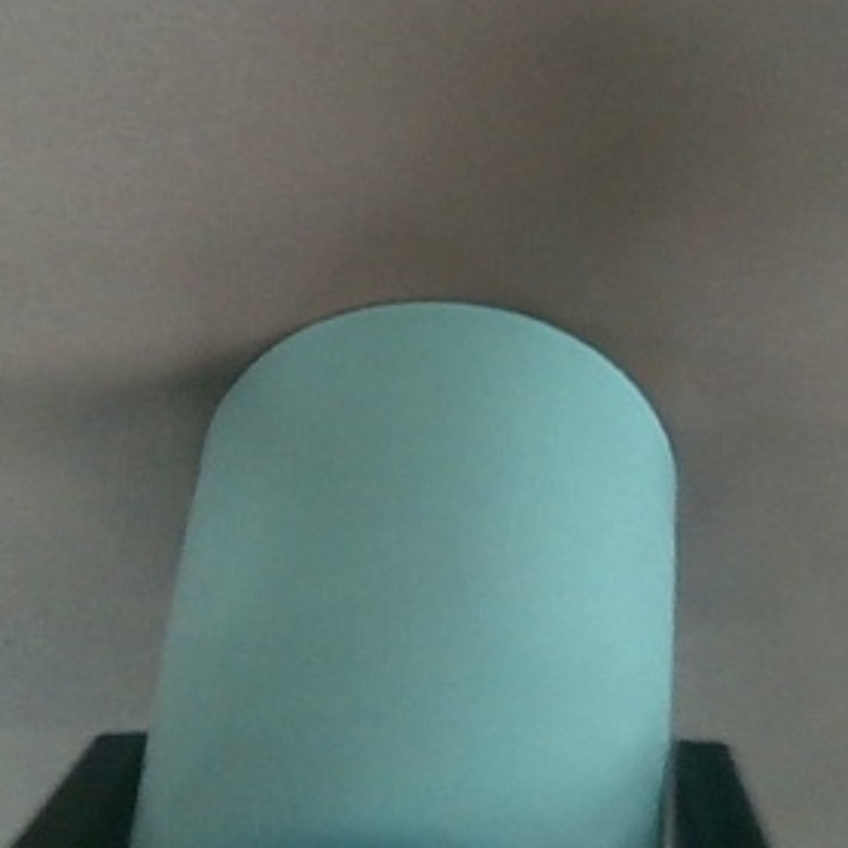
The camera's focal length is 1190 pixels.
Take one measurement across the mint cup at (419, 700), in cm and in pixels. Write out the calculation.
Real size ≈ 6.1 cm
Edge pixels: (158, 682), (669, 719)
Size in pixels = √((669 − 158)² + (719 − 682)²) = 512 px
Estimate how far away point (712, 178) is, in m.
0.159
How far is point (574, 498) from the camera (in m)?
0.150
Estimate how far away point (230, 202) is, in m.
0.162
